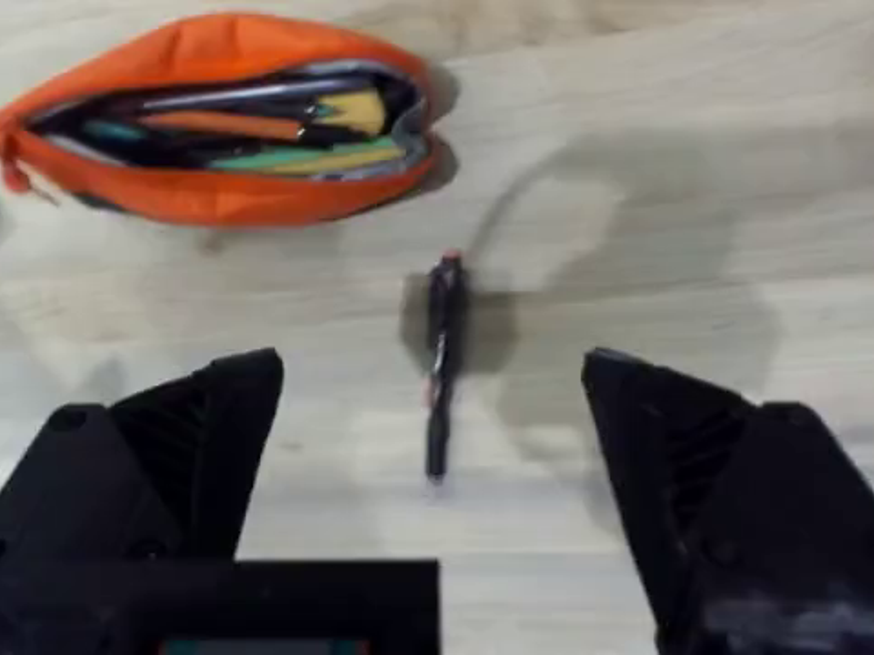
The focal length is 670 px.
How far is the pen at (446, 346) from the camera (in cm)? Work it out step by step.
Real span ≈ 12.9 cm
Edge pixels: (445, 474), (448, 252)
Apparent span = sqrt((448 - 445)^2 + (474 - 252)^2) = 222 px
Distance from the camera = focal length * real span / apparent span = 670 * 12.9 / 222 = 38.9 cm
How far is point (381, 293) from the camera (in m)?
0.38
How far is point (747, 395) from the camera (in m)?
0.35
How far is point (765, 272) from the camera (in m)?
0.34
